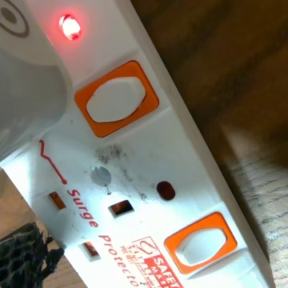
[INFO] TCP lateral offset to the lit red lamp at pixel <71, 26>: left: 2.5 cm
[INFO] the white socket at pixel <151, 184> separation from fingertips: 2.7 cm
